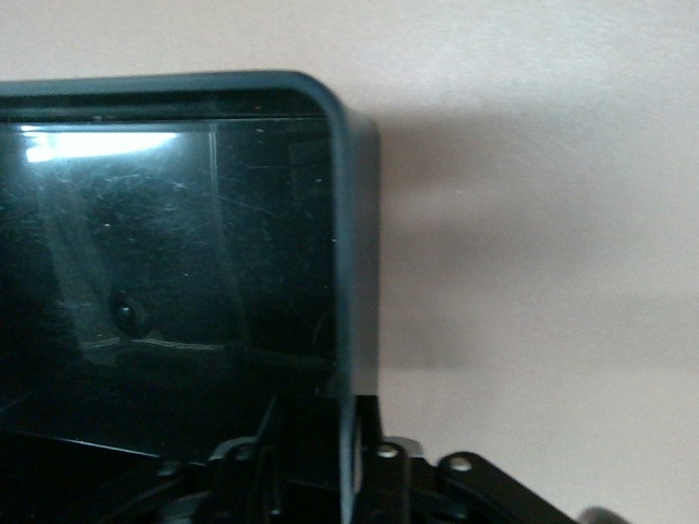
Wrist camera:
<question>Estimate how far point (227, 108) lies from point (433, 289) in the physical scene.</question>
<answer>about 12.4 cm</answer>
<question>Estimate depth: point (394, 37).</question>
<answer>about 17.8 cm</answer>
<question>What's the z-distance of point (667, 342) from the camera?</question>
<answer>about 19.4 cm</answer>
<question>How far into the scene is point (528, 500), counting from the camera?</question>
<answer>about 9.4 cm</answer>
